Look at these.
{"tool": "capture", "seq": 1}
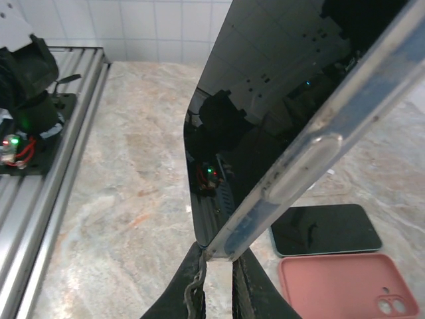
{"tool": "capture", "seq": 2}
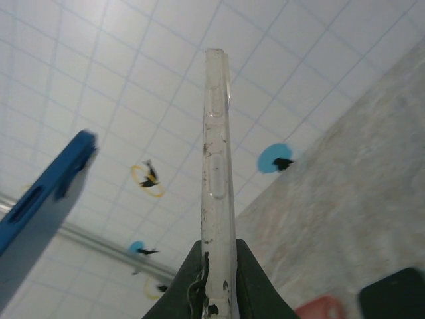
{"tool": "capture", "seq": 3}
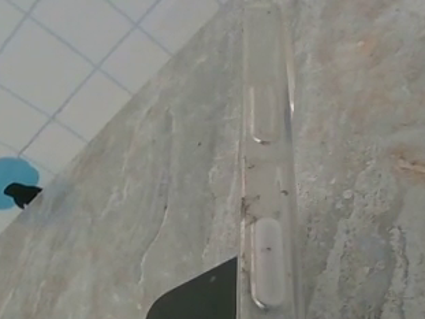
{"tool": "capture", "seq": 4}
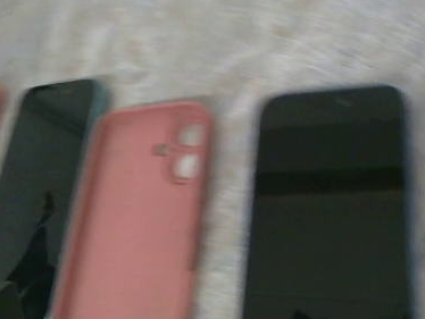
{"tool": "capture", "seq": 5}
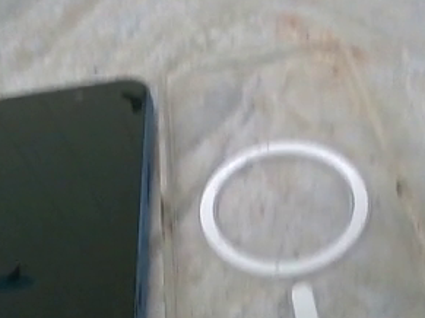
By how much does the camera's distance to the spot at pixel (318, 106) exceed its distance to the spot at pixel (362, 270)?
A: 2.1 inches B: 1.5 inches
A
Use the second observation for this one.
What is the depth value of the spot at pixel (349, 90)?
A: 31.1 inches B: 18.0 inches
B
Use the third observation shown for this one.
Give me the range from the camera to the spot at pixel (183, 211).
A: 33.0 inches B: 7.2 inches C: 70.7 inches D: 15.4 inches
D
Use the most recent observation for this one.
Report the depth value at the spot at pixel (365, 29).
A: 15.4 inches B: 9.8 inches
B
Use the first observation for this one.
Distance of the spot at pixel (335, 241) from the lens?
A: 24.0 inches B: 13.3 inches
B
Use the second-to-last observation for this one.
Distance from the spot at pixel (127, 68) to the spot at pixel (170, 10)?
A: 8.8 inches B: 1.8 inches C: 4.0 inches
B
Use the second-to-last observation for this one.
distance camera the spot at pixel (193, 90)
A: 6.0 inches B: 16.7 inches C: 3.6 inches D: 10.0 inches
D
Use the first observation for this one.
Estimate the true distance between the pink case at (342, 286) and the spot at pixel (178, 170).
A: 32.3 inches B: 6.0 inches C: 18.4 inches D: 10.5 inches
D
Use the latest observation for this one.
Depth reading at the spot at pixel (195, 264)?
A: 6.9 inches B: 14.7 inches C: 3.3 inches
A
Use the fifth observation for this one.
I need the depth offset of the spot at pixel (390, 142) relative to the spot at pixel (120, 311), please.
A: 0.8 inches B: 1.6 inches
B
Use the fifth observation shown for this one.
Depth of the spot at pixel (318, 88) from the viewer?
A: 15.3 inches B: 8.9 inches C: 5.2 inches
B
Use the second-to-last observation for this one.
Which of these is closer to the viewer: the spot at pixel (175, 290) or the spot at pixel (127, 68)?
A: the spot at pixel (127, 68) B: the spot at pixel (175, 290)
B
